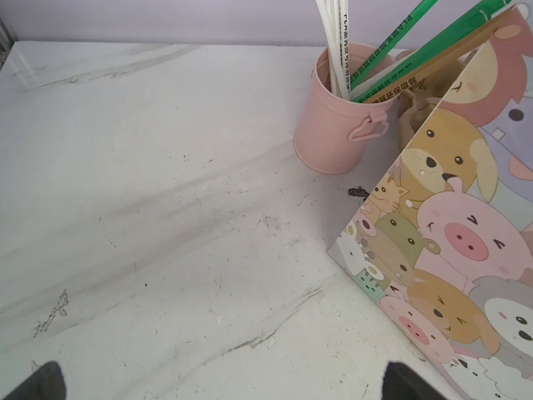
- Find the pink mug in the image. Is the cartoon-printed paper bag at <513, 243> to the right or left of it?
- Right
- Compared with the cartoon-printed paper bag at <513, 243>, is the pink mug down or up in the picture?
- Up
- The cartoon-printed paper bag at <513, 243> doesn't move, so does the pink mug have to travel farther from the camera or closer to the camera to get to it?
- Closer
